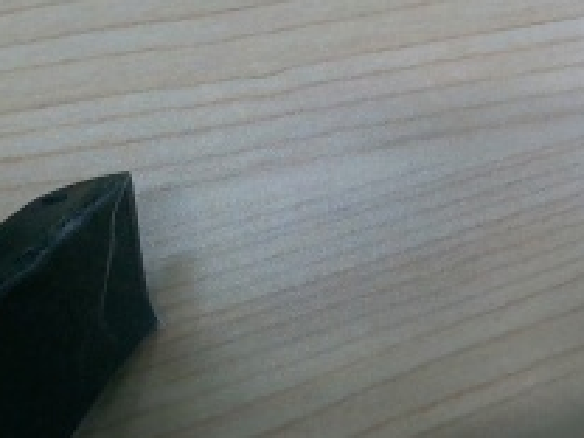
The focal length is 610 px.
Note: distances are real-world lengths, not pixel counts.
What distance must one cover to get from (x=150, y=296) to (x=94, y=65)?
48mm

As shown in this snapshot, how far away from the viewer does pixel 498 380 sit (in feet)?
0.297

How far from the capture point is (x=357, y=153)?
0.107 metres

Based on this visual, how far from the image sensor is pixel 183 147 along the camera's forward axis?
11.2cm

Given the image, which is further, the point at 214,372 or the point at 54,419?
the point at 214,372

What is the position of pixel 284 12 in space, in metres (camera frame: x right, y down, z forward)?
(-0.001, -0.041, 0.120)

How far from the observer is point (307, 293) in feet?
0.327

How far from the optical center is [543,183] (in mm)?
100

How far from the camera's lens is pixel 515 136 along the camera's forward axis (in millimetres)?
104

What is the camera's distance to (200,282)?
103 mm

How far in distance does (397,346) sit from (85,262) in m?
0.047

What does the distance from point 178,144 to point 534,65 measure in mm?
67

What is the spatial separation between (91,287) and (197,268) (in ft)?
0.093

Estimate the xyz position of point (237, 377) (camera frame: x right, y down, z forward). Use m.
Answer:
(-0.008, 0.024, 0.097)

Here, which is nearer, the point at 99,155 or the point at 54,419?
the point at 54,419

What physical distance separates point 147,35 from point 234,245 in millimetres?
48

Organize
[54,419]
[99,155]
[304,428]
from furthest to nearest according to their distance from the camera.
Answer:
[99,155], [304,428], [54,419]

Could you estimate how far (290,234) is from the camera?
0.103 m

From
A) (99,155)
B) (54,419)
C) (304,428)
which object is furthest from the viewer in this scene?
(99,155)

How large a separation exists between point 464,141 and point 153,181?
5.5 centimetres

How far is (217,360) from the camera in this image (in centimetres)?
9.8

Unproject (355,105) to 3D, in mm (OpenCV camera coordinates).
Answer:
(12, -21, 110)
